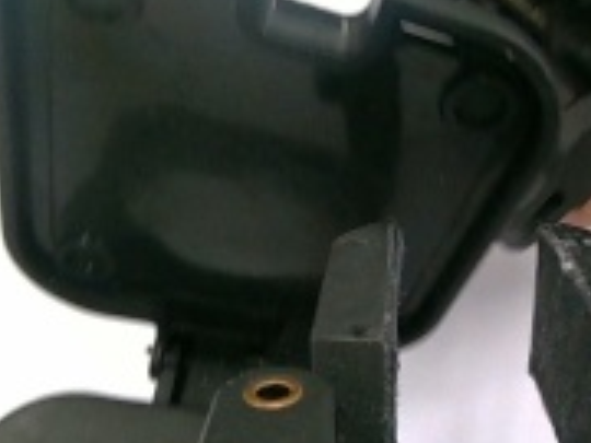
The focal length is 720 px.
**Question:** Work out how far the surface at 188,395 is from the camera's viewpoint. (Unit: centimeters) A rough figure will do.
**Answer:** 14 centimeters

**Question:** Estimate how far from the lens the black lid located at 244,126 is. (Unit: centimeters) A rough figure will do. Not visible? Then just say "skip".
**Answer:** 10 centimeters

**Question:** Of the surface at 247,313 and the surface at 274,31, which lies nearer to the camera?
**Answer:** The surface at 274,31

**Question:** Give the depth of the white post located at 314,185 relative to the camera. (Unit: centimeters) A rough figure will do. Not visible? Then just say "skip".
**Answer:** skip

